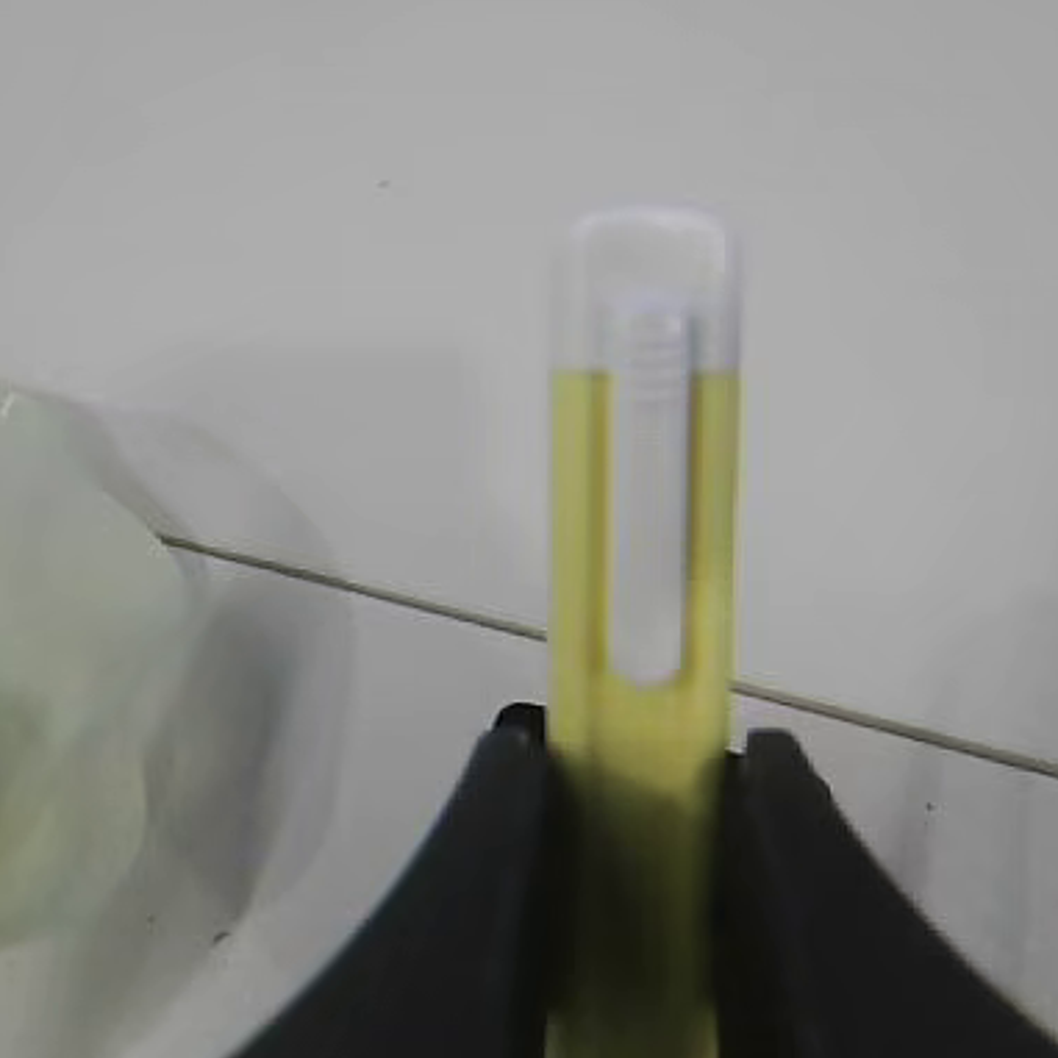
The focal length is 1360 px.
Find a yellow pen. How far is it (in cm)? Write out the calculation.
Position in the image: (645, 409)
Edge pixels: (549, 704), (727, 706)
Apparent size = √((727 − 549)² + (706 − 704)²) = 178 px
Actual size ≈ 1.5 cm
Depth = focal length × actual size ÷ apparent size = 1360 × 1.5 ÷ 178 = 11.5 cm
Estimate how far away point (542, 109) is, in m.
0.553
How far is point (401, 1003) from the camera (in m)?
0.077
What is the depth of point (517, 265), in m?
0.506
